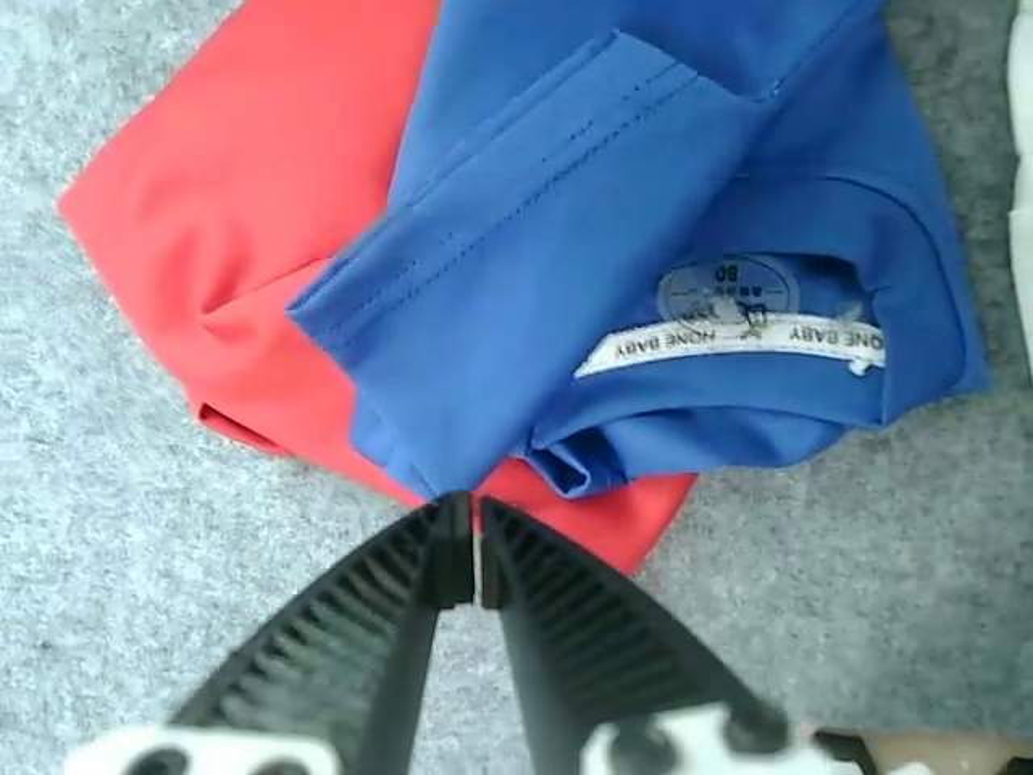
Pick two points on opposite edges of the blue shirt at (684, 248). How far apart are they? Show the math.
True size ≈ 15.5 cm
Edge pixels: (344, 248), (959, 248)
Size in the image = 959 − 344 = 615 px
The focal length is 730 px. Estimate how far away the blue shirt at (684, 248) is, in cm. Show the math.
Distance = focal length × true size / size in the image = 730 × 15.5 / 615 = 18.4 cm
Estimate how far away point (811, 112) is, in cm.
18.4
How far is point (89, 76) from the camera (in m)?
0.24
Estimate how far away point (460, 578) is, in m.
0.12
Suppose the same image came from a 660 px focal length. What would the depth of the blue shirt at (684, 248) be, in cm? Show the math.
Distance = focal length × true size / size in the image = 660 × 15.5 / 615 = 16.6 cm
